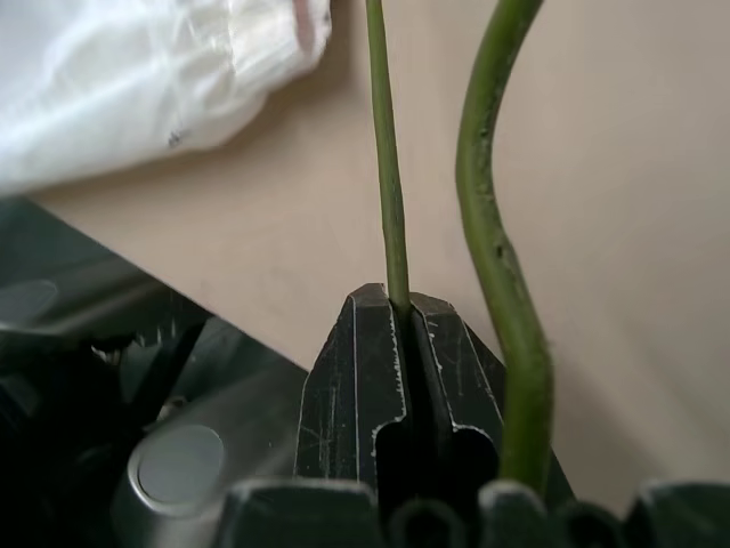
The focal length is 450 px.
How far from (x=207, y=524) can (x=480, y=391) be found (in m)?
0.260

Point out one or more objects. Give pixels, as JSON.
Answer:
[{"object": "thin wire", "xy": [386, 161]}]

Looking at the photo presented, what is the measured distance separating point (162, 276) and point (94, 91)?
0.245 feet

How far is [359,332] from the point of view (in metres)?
0.070

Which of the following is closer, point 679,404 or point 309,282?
point 679,404

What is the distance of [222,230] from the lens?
171 millimetres

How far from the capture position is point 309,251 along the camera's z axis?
157mm

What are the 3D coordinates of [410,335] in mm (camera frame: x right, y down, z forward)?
(9, 11, 76)

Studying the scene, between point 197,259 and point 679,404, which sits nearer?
point 679,404

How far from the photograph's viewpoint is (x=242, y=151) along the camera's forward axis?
17.3cm

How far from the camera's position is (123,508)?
278mm

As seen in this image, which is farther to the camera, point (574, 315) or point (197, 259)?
point (197, 259)

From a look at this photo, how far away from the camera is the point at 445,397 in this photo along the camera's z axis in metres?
0.061

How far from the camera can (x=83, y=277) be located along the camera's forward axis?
0.415 meters

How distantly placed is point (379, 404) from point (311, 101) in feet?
0.435

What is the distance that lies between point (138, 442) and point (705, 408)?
0.342m

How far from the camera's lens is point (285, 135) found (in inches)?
6.53

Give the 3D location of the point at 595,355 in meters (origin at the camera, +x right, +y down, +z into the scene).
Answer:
(0.062, 0.023, 0.119)
